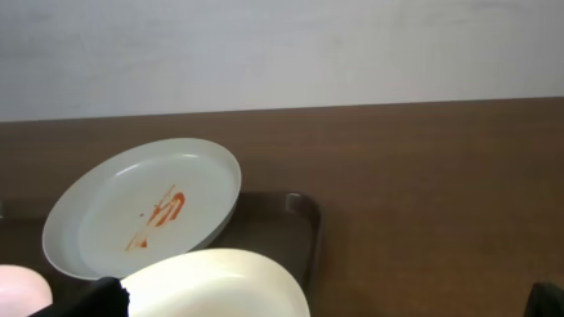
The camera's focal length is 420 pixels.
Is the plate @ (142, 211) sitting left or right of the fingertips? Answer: left
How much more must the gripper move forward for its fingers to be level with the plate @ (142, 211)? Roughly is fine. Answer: Close to 11 in.
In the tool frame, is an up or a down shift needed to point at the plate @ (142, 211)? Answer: You'd move down.
